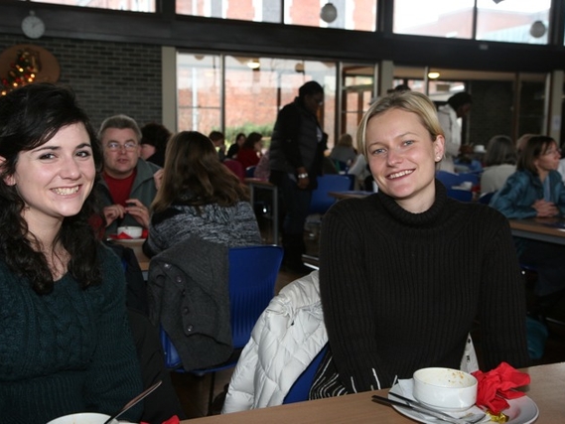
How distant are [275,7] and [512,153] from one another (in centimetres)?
578

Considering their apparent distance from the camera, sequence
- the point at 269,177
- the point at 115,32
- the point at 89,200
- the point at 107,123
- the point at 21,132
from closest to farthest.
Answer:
the point at 21,132
the point at 89,200
the point at 107,123
the point at 269,177
the point at 115,32

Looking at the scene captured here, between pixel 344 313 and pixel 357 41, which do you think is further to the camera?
pixel 357 41

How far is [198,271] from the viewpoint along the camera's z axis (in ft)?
7.88

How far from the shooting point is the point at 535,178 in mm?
4322

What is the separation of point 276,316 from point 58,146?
2.30 ft

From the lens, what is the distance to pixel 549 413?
1211 mm

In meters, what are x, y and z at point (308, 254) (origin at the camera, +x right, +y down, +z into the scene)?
(0.30, 0.50, 7.16)

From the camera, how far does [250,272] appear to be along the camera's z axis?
2596 millimetres

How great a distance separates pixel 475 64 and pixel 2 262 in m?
12.2

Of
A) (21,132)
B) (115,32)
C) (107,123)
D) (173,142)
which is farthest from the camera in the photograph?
(115,32)

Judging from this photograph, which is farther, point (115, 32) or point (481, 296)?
point (115, 32)

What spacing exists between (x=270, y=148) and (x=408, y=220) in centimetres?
476

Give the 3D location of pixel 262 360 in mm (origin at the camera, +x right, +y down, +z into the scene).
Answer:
(-53, 397, 1628)

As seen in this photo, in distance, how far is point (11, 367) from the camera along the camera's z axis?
1.32 m

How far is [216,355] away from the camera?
249cm

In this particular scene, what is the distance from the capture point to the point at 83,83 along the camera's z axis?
920cm

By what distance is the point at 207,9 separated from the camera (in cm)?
1000

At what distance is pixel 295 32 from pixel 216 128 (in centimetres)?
216

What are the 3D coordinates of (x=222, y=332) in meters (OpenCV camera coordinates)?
(-0.24, 0.49, 2.46)

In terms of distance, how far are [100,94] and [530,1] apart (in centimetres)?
909

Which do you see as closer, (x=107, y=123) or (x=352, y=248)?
(x=352, y=248)

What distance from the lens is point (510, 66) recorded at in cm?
1259
